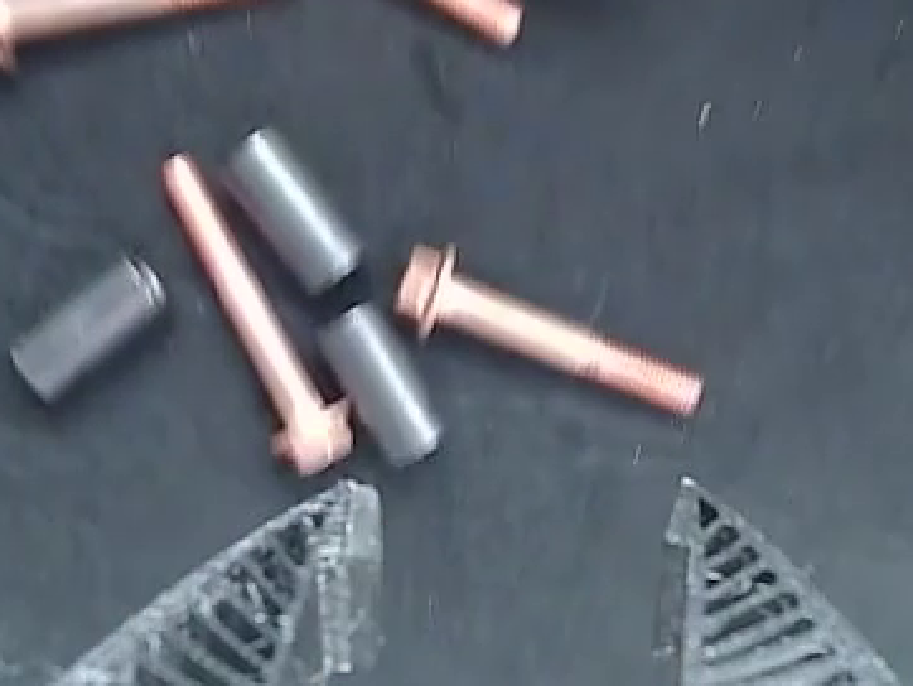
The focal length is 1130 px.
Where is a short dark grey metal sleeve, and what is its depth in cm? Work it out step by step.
Location: (268, 180)
Edge pixels: (241, 144), (341, 278)
Span in the image = √((341 - 241)² + (278 - 144)²) = 167 px
True span ≈ 3.7 cm
Depth = focal length × true span / span in the image = 1130 × 3.7 / 167 = 25.0 cm
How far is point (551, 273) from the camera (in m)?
0.271
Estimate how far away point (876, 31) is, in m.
0.271
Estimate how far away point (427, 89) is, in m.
0.268
